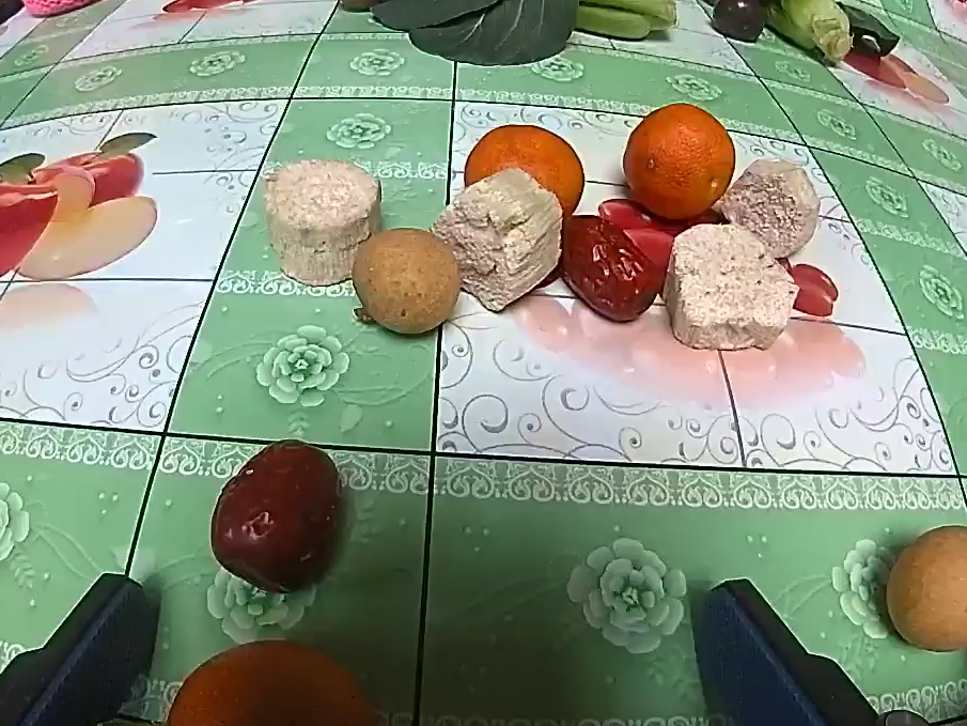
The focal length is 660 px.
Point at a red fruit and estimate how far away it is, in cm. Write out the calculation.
Location: (603, 267)
Edges: (576, 295), (631, 240)
Size in the image = sqrt((631 - 576)**2 + (295 - 240)**2) = 78 px
True size ~ 1.8 cm
Depth = focal length * true size / size in the image = 660 * 1.8 / 78 = 15.2 cm
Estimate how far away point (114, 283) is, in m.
0.162
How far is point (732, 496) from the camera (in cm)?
12.7
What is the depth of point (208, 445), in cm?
13.4
